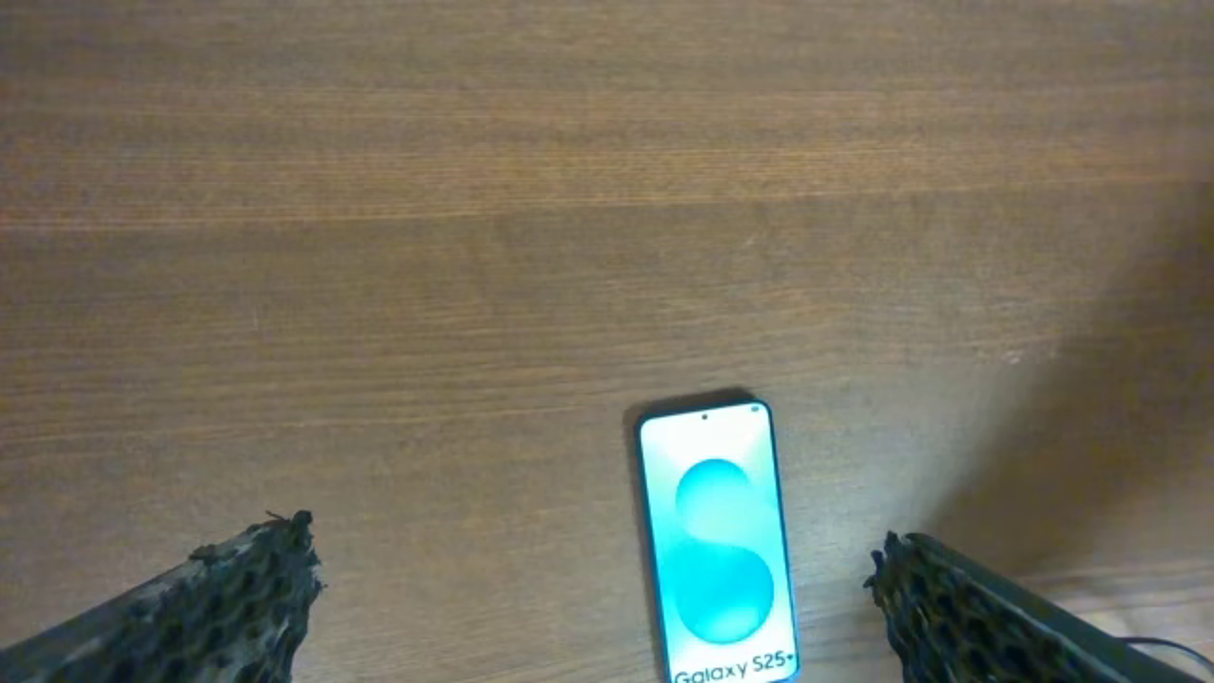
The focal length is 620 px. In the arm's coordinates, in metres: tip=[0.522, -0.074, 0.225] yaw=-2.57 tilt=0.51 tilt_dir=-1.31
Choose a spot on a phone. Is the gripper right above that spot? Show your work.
Phone: pixel (710, 475)
Going straight down, the gripper lands at: (530, 419)
Error right in the picture ≈ 0.095 m
Error up in the picture ≈ -0.029 m
Picture right, in the arm's axes = (cos(yaw), sin(yaw)) = (cos(-2.57), sin(-2.57)) = (-0.841, -0.541)
Picture up, in the arm's axes = (-sin(yaw), cos(yaw)) = (0.541, -0.841)
Move = error right · picture right + error up · picture up = 0.095 · (-0.841, -0.541) + (-0.029) · (0.541, -0.841) = (-0.096, -0.027) m
New position = tip + move = (0.522, -0.074) + (-0.096, -0.027) = (0.426, -0.101) m
Distance to move = √((-0.096)² + (-0.027)²) = 0.100 m
Lined up (within 0.02 m)? 0.100 ≥ 0.02, so no
